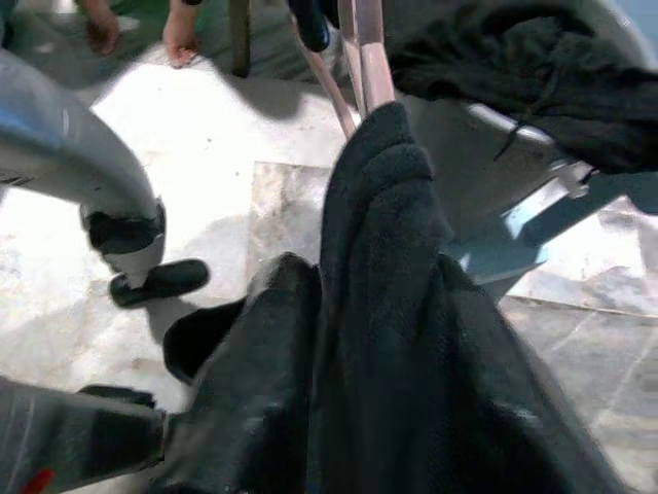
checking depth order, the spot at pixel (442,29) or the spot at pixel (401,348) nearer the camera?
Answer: the spot at pixel (401,348)
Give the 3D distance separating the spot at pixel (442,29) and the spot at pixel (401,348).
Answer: 41.6 centimetres
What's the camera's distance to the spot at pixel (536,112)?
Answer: 40.9 centimetres
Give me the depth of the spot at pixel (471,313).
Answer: 6.5 centimetres
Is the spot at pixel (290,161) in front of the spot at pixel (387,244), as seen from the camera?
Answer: no
